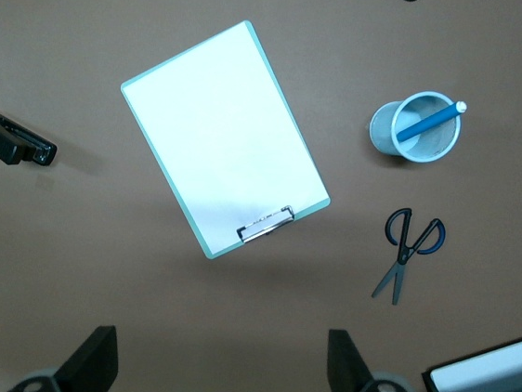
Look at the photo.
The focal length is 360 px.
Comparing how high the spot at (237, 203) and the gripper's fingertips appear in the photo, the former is higher.
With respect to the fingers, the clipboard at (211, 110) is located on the left.
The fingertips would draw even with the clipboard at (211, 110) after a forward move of 41.4 centimeters.
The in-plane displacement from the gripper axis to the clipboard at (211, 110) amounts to 4.4 centimeters left and 16.3 centimeters up.
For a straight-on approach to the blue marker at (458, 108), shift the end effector 27.2 centimeters right and 14.9 centimeters up.
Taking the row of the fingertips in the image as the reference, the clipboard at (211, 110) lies above it.
